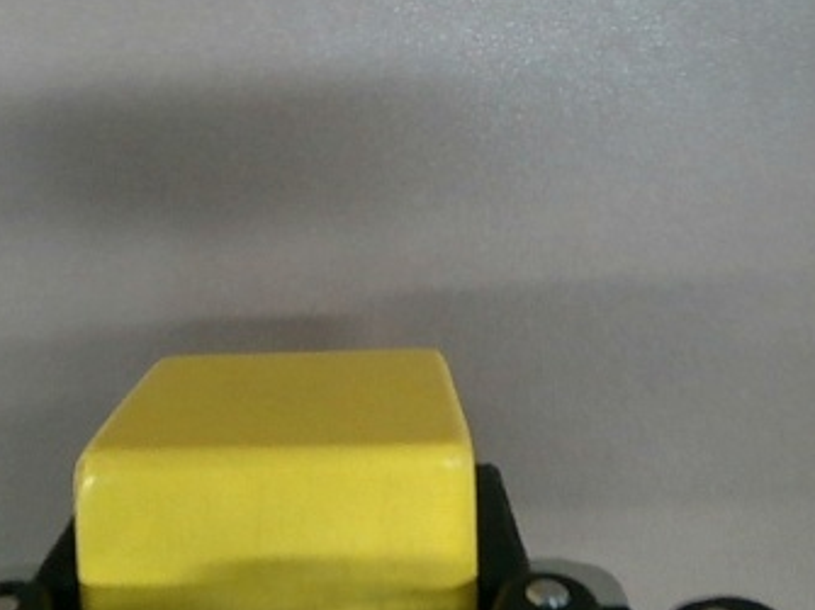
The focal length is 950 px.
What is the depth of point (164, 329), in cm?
20.7
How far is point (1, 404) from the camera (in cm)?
20.9
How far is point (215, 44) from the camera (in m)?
0.202
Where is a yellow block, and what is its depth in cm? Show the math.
Position in the image: (276, 504)
Edges: (79, 549), (475, 549)
Span in pixels = 475 - 79 = 396 px
True span ≈ 4.8 cm
Depth = focal length × true span / span in pixels = 950 × 4.8 / 396 = 11.5 cm
